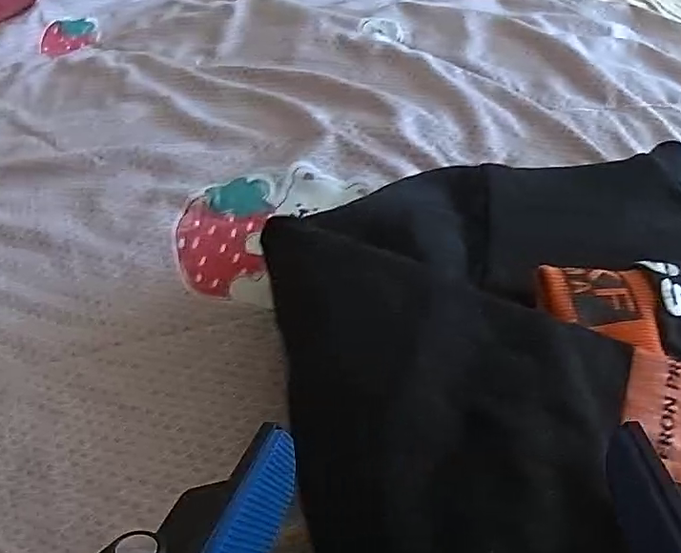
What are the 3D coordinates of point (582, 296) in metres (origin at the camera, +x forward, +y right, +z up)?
(0.222, 0.097, -0.008)

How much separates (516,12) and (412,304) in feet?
1.284

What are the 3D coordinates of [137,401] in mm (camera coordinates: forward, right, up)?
(203, -75, -45)

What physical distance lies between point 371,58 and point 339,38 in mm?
35

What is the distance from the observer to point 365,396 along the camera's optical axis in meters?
0.167

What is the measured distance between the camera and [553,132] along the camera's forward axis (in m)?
0.329

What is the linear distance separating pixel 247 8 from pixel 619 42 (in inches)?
11.97

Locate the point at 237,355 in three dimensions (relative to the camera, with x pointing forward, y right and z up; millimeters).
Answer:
(218, -39, -29)

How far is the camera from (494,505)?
0.487 feet

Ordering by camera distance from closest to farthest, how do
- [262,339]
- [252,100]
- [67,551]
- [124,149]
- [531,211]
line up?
[67,551], [262,339], [531,211], [124,149], [252,100]

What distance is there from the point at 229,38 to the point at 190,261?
21.7 centimetres

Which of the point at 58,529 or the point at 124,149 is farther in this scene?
the point at 124,149

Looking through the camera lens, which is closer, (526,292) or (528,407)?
(528,407)

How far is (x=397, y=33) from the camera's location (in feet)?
1.295

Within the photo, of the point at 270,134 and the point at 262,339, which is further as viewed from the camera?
the point at 270,134

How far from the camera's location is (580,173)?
287mm

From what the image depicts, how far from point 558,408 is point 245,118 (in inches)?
9.29

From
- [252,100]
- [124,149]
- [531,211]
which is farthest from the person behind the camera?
[252,100]

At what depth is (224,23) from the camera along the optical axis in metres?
0.411

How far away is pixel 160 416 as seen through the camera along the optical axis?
19.9cm

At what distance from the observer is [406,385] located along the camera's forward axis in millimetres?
169

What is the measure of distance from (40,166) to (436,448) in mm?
262

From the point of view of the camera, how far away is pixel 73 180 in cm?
28.6
